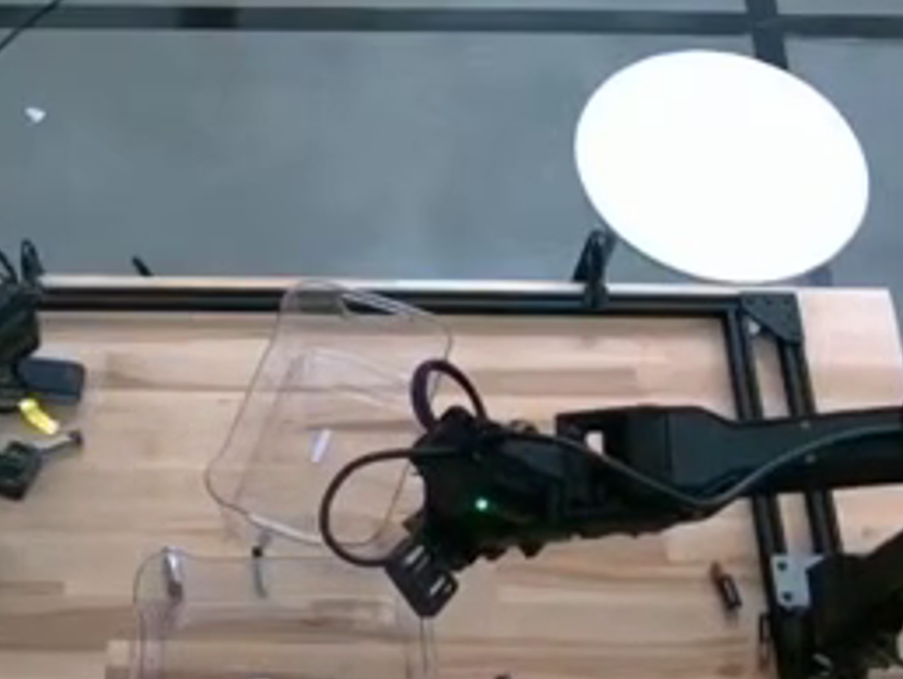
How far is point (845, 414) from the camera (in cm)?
67.4
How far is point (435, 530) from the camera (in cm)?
82.5
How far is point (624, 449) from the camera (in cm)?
70.0
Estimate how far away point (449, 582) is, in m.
0.809
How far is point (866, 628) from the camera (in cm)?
88.7
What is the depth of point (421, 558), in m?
0.798
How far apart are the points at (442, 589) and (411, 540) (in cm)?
4.2
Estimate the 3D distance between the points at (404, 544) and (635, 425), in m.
0.188
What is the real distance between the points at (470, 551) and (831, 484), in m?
0.257
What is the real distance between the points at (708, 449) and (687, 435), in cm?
1.5
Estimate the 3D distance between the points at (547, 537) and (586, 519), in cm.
6.7
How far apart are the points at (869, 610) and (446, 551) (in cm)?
35.0
